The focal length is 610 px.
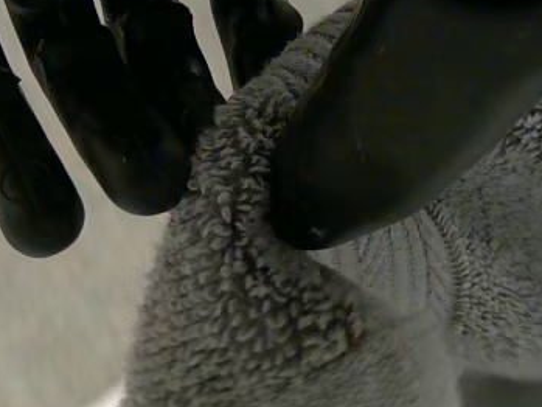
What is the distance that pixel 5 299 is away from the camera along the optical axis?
614 mm

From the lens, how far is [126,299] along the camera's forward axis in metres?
0.66

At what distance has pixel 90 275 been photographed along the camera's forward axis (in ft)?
2.11

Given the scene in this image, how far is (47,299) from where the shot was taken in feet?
2.06

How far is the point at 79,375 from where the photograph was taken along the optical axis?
64.6 cm

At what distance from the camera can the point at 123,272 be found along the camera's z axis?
0.66 metres

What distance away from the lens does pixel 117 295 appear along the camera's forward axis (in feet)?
2.15
